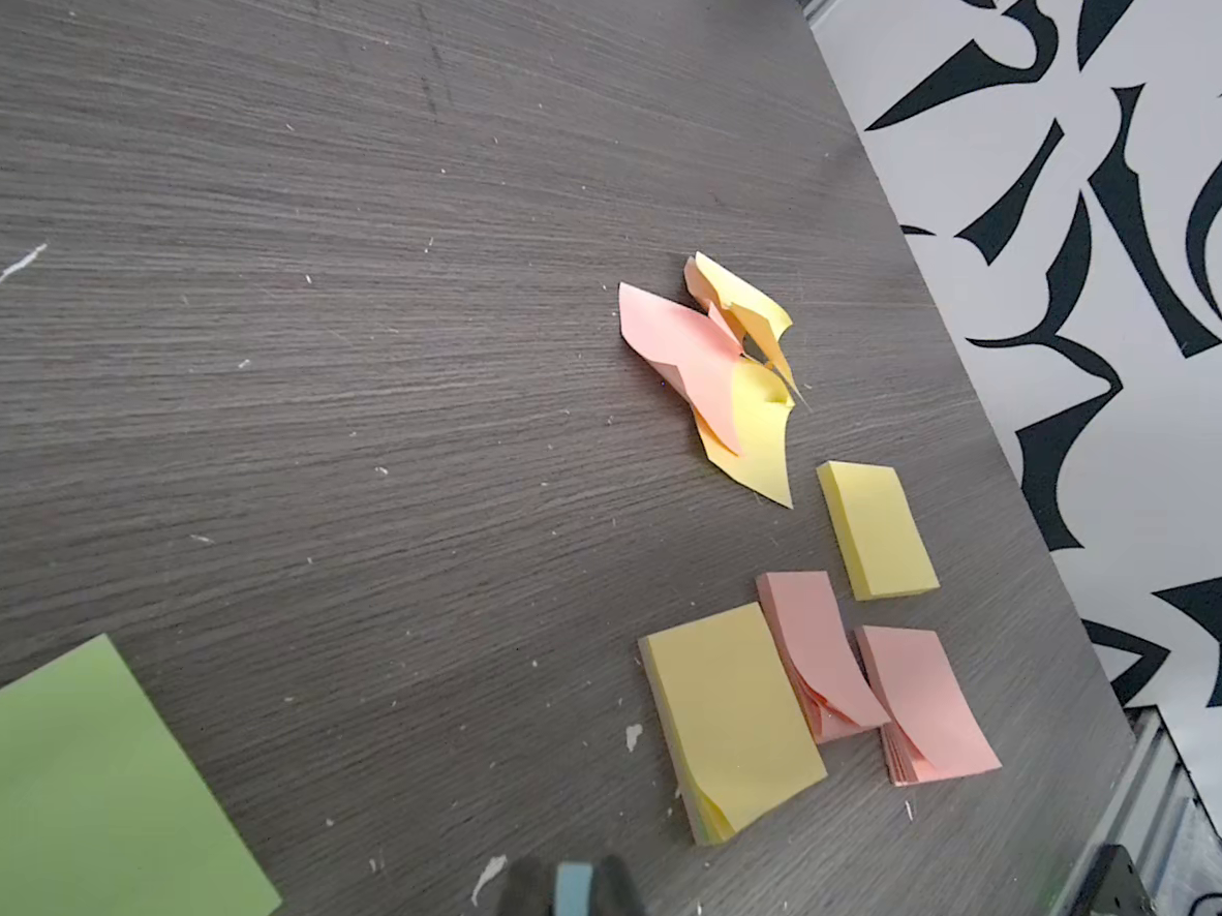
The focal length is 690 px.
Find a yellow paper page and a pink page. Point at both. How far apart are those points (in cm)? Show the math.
Yellow paper page: pixel (880, 541), depth ≈ 40.9 cm
Pink page: pixel (797, 597), depth ≈ 34.2 cm
Offset across the image ≈ 7.5 cm
Depth offset = 40.9 - 34.2 = 6.7 cm
Straight-line distance = √(offset across the image² + depth offset²) = √(7.5² + 6.7²) = 10.1 cm
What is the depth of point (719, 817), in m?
0.259
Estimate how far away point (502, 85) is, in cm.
34.9
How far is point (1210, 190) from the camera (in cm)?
55.3
